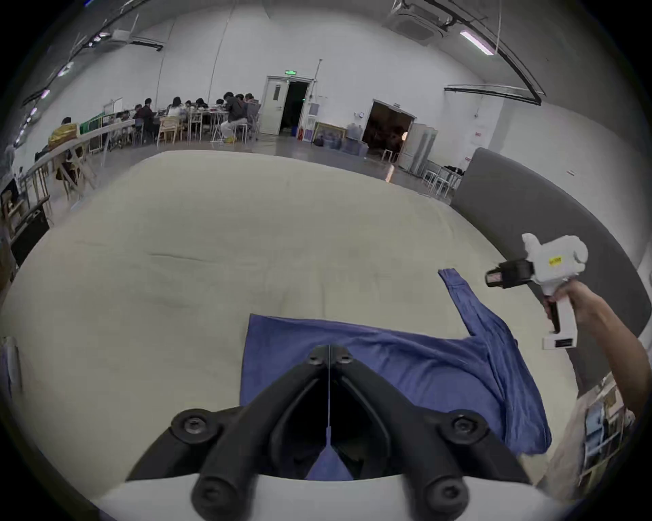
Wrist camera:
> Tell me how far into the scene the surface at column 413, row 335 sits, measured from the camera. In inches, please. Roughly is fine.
11
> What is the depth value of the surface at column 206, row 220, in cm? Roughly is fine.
37
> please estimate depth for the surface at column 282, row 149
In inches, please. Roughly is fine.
149
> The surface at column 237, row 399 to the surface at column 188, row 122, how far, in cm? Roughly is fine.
563
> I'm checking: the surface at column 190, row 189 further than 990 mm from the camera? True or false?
False.
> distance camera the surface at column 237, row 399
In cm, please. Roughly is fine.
16
